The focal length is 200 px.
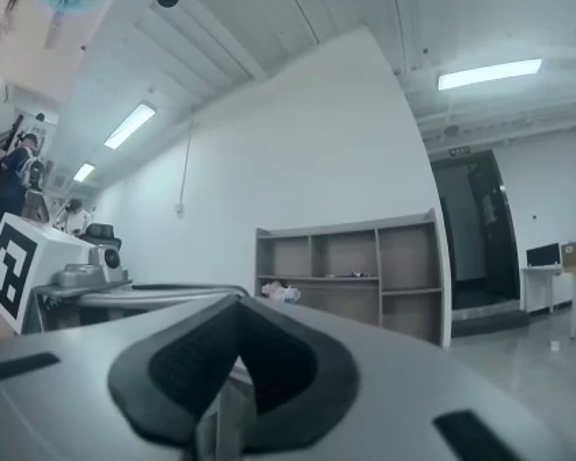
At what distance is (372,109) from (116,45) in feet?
6.973

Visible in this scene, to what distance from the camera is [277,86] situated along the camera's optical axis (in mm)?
1478

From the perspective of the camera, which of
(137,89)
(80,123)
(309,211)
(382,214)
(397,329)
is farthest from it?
(80,123)

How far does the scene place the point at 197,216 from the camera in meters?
1.657

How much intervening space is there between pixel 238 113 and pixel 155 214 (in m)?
1.431

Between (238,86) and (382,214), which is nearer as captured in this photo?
(382,214)

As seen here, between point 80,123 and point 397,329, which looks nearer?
point 397,329

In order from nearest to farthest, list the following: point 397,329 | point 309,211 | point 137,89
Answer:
1. point 397,329
2. point 309,211
3. point 137,89

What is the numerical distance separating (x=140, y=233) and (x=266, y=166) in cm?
183.5

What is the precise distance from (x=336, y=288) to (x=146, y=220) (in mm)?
2194

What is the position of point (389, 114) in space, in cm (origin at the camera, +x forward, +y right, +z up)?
(107.0, 62.3, 65.2)

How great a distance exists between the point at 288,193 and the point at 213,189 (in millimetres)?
707

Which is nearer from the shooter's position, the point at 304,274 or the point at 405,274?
the point at 405,274

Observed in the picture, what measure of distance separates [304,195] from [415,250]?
2.183ft

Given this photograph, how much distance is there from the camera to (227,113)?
1.709 m

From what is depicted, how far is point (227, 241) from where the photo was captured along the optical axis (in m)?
1.466

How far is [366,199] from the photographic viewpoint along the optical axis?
1088mm

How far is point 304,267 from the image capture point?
114.9 cm

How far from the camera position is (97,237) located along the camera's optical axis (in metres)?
1.694

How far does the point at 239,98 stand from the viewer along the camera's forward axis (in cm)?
167.3

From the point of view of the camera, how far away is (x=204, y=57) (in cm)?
138.2

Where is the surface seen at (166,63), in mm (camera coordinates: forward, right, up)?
(1331, -1103, 1572)

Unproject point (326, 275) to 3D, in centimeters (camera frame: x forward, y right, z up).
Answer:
(111.2, 20.7, -23.9)
